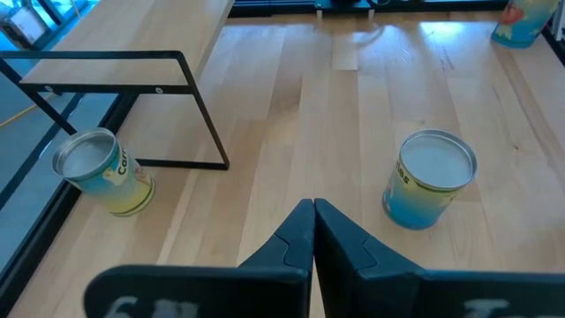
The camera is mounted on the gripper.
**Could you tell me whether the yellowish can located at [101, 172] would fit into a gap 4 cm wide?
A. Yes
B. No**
B

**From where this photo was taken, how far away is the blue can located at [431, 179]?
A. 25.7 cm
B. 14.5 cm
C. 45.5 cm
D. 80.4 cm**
A

